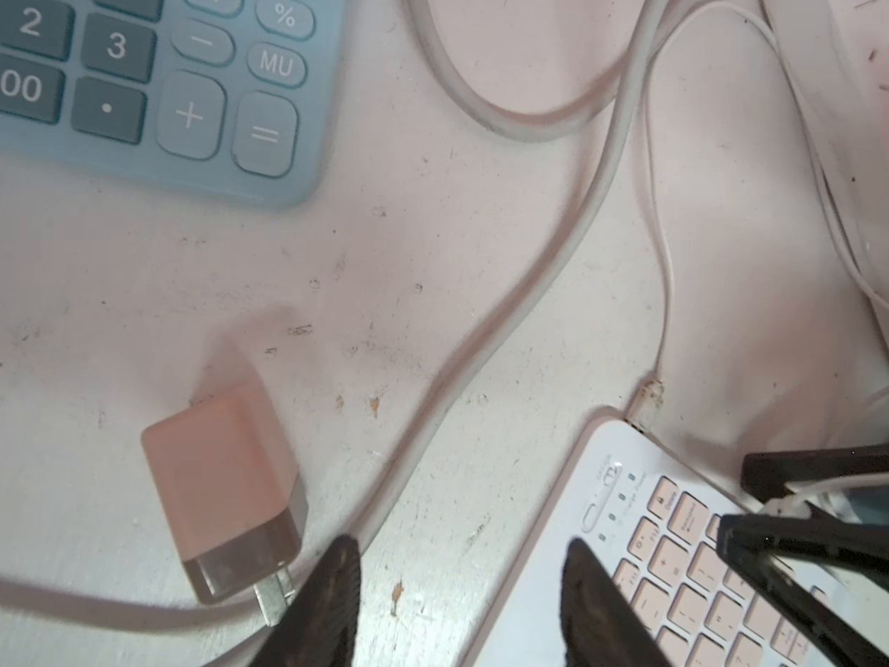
If you compare the wireless keyboard at pixel column 629, row 499 and the light blue plastic calculator, the one nearest the gripper jaws is the wireless keyboard.
